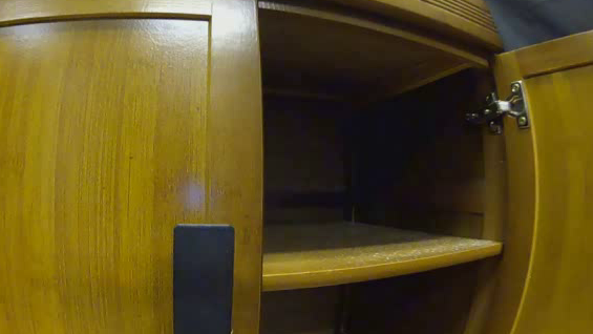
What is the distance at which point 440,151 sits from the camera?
1.329ft

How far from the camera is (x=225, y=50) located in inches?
7.88

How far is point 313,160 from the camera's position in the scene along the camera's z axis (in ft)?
1.969

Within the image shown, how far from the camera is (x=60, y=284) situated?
0.500 ft

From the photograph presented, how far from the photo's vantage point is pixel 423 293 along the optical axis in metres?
0.414

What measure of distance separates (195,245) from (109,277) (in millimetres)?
66

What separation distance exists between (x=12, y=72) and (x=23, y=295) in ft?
0.534

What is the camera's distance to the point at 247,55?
0.677 feet

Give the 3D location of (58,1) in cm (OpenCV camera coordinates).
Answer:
(-14.6, -13.0, 15.4)

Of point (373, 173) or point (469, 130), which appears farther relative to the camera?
point (373, 173)

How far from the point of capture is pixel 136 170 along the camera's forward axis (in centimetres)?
17.8

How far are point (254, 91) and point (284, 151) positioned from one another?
37.1cm

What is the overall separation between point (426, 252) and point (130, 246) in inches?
10.05

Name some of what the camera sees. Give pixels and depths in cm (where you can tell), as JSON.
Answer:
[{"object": "lighter shelf", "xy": [375, 251], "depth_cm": 30.3}, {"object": "hinge", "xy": [501, 109]}]

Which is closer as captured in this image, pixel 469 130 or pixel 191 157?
pixel 191 157

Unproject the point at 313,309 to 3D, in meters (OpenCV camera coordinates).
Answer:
(0.046, 0.314, 0.609)

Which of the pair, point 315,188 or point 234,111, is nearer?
point 234,111

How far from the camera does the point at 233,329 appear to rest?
7.52 inches
